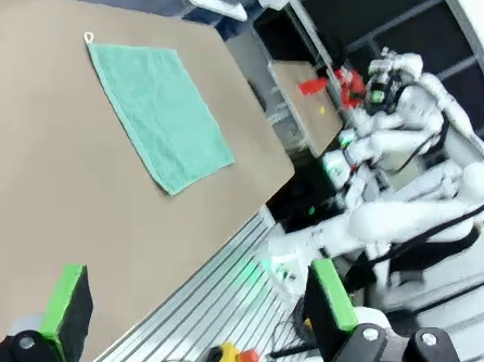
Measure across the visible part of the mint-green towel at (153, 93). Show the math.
Actual size ≈ 32.8 cm
Edges: (127, 46), (200, 179)
Size in the image = √((200 − 127)² + (179 − 46)²) = 152 px
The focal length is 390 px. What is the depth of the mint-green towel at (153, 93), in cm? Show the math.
Depth = focal length × actual size ÷ size in the image = 390 × 32.8 ÷ 152 = 84.2 cm
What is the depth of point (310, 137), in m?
2.343
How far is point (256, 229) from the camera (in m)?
1.226
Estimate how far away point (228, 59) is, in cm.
129.5
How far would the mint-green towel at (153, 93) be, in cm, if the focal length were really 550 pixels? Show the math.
Depth = focal length × actual size ÷ size in the image = 550 × 32.8 ÷ 152 = 118.7 cm
